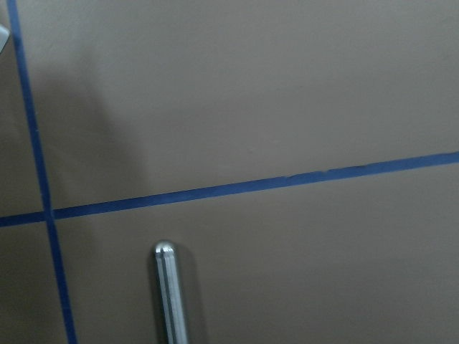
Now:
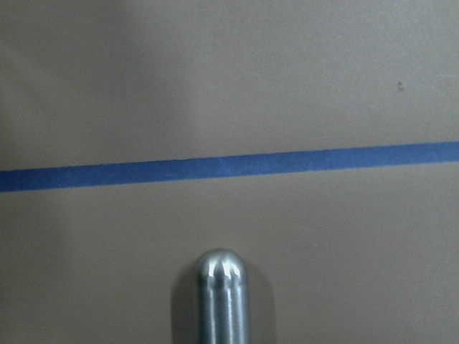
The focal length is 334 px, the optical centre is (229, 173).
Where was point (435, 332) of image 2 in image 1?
[278, 275]
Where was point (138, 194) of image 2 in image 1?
[125, 215]
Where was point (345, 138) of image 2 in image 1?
[223, 179]
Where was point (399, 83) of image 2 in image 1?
[249, 148]
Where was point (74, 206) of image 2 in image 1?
[96, 222]
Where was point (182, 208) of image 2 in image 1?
[146, 220]
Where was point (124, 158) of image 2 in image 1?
[117, 198]
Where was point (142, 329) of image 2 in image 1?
[133, 279]
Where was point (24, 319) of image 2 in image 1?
[80, 277]
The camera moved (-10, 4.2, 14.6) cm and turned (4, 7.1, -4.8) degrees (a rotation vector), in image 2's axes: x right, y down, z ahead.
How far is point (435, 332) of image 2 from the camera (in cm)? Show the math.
In image 1: (278, 275)
Lens distortion: small
With the camera's turn undone = (278, 275) rotated by (-4, -7.1, 4.8) degrees = (227, 302)
Parallax in x = 227 - 435 = -208 px
Pixels from centre = 227 - 229 = -2 px
Depth = (focal length * move right - pixels from centre * move ahead) / parallax = (334 * (-10) - (-2) * 14.6) / (-208) = (-3340 - (-29.2)) / (-208) = -3310.8 / (-208) = 15.9 cm
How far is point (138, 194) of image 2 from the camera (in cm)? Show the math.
In image 1: (125, 215)
Lens distortion: small
With the camera's turn undone = (125, 215) rotated by (-4, -7.1, 4.8) degrees = (72, 230)
Parallax in x = 72 - 138 = -66 px
Pixels from centre = 72 - 229 = -157 px
Depth = (focal length * move right - pixels from centre * move ahead) / parallax = (334 * (-10) - (-157) * 14.6) / (-66) = (-3340 - (-2292.2)) / (-66) = -1047.8 / (-66) = 15.9 cm
